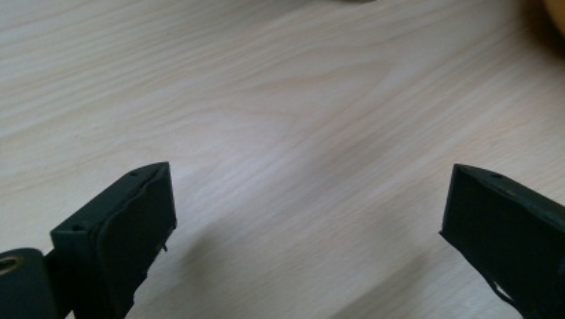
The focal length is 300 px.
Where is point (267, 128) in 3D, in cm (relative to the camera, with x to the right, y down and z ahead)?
(-0.7, -1.4, 13.2)

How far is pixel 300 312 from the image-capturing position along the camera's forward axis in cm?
9.7

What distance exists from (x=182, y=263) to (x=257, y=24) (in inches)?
5.07

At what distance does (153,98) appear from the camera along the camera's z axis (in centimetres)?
14.1

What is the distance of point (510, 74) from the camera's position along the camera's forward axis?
0.147m

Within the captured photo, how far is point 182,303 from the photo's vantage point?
0.324 ft

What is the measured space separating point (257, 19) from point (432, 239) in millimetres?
140

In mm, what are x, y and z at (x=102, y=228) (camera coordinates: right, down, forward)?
(-37, 14, 61)

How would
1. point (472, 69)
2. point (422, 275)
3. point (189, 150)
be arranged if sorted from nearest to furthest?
point (422, 275), point (189, 150), point (472, 69)

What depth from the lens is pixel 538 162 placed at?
0.404 feet

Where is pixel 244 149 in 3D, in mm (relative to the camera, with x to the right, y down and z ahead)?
(-16, -4, 127)

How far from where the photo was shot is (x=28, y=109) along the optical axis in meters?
0.138

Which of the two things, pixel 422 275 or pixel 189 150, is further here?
pixel 189 150

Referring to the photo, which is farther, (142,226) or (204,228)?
(204,228)

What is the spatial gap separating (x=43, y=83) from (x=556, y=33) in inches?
10.51

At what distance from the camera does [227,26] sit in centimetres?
16.5

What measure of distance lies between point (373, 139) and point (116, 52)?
137mm

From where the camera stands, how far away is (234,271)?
0.340 ft

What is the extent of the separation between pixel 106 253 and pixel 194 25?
0.462 ft

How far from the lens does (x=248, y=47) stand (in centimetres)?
15.7

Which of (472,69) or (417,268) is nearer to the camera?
(417,268)

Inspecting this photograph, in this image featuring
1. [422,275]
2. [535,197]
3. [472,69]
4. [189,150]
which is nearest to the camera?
[535,197]

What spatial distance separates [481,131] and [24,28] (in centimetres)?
24.2
